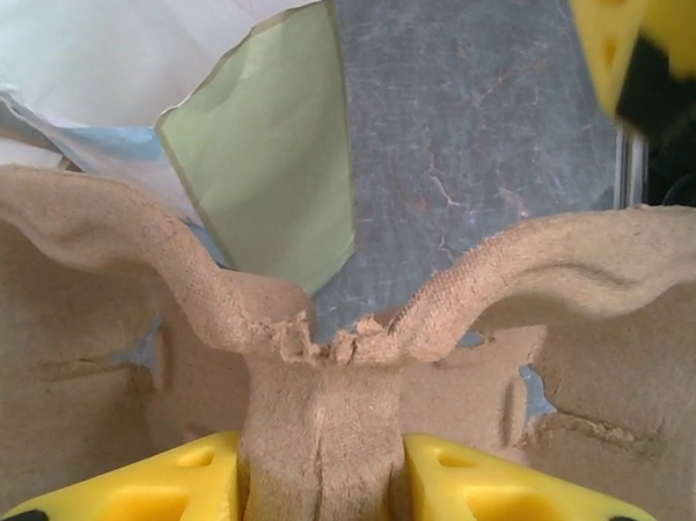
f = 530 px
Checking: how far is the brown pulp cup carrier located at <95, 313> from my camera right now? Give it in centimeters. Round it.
From the lens, the brown pulp cup carrier located at <95, 313> is about 12 cm away.
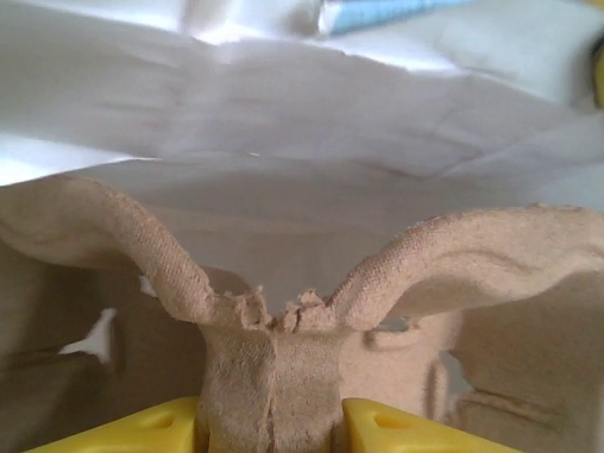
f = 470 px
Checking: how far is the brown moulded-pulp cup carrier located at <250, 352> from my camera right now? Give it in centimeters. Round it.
From the lens, the brown moulded-pulp cup carrier located at <250, 352> is about 7 cm away.
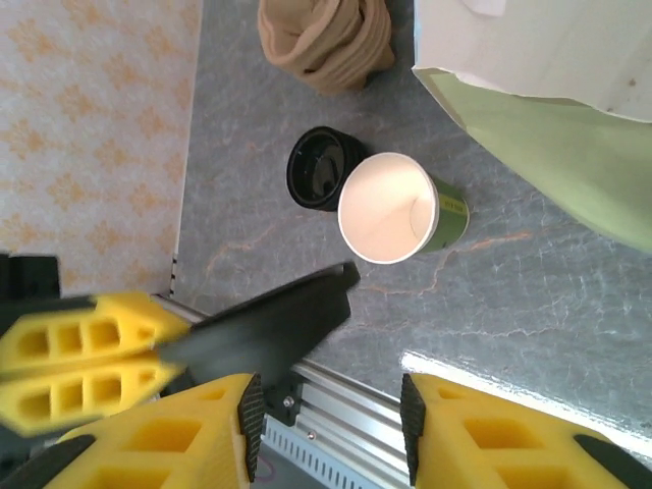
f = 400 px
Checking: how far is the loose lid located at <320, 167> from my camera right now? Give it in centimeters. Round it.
From the lens, the loose lid located at <320, 167> is about 45 cm away.
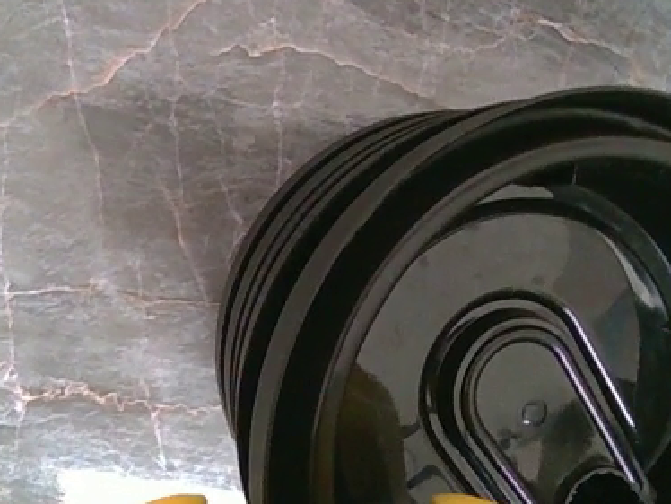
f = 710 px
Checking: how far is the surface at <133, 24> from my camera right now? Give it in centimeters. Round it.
From the lens, the surface at <133, 24> is about 14 cm away.
